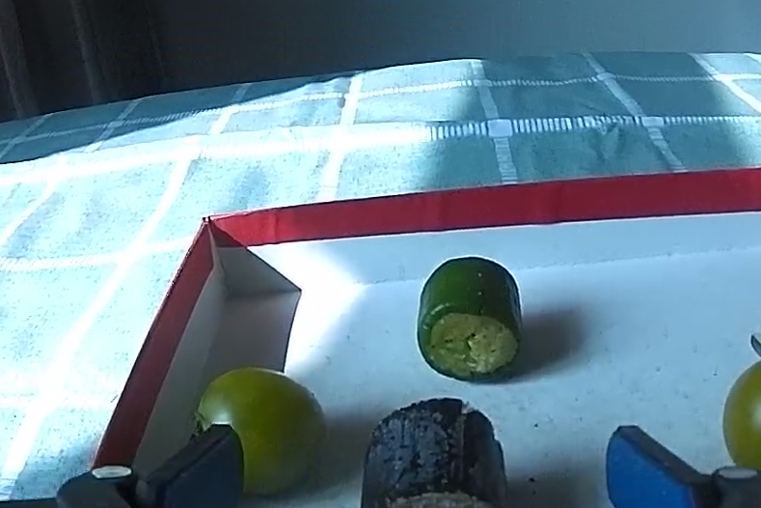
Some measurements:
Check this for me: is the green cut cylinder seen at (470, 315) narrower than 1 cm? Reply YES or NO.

NO

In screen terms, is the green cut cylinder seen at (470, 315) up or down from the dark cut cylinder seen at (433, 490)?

up

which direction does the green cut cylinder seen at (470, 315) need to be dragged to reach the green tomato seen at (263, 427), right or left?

left

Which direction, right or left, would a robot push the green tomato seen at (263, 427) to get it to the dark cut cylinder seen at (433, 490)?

right

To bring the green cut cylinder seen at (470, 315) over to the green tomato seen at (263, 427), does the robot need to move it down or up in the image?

down

